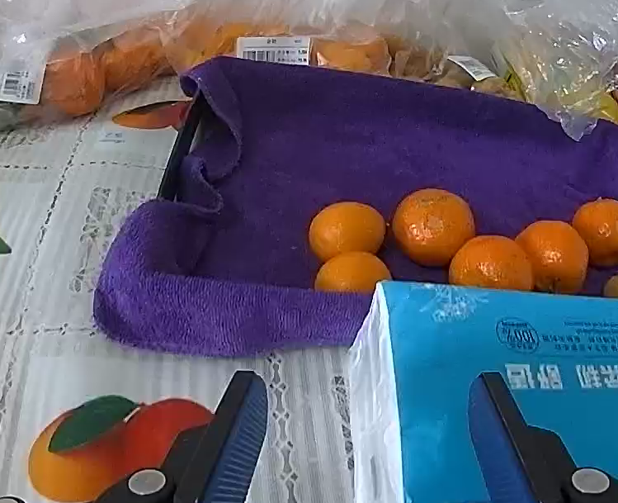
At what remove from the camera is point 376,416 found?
16.1 cm

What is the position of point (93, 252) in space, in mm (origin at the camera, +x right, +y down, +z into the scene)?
(-111, 0, 244)

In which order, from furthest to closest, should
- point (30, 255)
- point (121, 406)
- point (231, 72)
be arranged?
1. point (231, 72)
2. point (30, 255)
3. point (121, 406)

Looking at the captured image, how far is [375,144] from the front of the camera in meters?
0.338

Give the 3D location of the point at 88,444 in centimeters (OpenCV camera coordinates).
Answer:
(-8.9, 7.5, 17.7)

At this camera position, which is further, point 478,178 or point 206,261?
point 478,178

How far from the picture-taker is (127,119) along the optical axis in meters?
0.331

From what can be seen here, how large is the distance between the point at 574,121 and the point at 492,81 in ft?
0.296

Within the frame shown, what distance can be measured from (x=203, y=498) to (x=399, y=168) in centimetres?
27.5

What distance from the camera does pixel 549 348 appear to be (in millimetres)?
161

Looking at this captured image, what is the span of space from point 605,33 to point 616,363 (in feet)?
0.701

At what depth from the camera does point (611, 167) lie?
34.6 cm

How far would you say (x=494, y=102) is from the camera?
352 millimetres

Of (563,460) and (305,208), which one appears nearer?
(563,460)

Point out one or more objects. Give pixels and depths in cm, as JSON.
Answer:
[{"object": "blue tissue pack", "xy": [540, 408], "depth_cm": 14.4}, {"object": "purple towel", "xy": [228, 293], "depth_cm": 19.3}]

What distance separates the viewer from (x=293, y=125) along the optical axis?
0.342 meters

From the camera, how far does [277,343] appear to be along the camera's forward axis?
8.26 inches

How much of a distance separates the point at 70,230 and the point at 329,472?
0.181m
